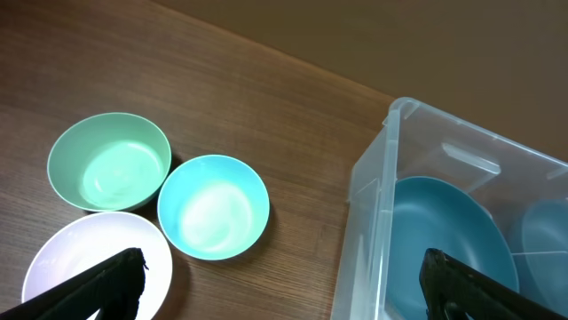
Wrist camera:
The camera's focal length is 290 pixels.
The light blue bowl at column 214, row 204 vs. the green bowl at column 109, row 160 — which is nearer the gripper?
The light blue bowl is nearest.

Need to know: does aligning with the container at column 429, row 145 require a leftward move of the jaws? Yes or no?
No.

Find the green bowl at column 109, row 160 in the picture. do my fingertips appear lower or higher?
In the picture, the fingertips appear lower than the green bowl at column 109, row 160.

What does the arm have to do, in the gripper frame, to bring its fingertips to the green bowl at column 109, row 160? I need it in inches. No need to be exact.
The hand-frame displacement from the fingertips to the green bowl at column 109, row 160 is 9 inches to the left, 3 inches down and 10 inches forward.

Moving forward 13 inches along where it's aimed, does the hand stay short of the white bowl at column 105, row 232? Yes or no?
No.

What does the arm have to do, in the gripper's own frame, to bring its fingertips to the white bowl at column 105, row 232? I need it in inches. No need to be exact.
The TCP reaches the white bowl at column 105, row 232 after a tool-frame translation of 7 inches to the left, 5 inches down and 6 inches forward.

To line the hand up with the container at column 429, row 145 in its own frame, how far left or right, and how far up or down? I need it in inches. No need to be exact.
Aligning the claw with the container at column 429, row 145 in gripper coordinates takes 7 inches to the right and 3 inches down.

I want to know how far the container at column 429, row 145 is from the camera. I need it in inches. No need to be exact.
The camera is 15 inches from the container at column 429, row 145.

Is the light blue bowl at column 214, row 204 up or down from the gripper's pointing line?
To aim directly at the light blue bowl at column 214, row 204, the end effector must shift, in its own frame, down.

